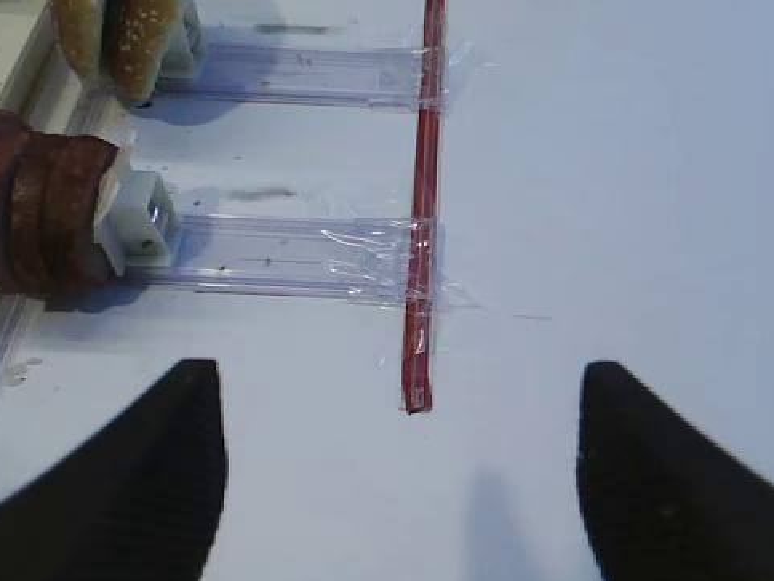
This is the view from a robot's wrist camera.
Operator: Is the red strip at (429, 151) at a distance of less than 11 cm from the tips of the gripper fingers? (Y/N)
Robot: N
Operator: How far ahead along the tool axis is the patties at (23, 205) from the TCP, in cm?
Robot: roughly 16.2 cm
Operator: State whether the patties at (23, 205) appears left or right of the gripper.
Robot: left
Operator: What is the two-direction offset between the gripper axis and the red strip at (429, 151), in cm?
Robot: right by 1.5 cm; down by 3.9 cm
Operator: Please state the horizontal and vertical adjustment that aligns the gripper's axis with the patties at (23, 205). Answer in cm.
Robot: left by 13.4 cm; down by 2.9 cm
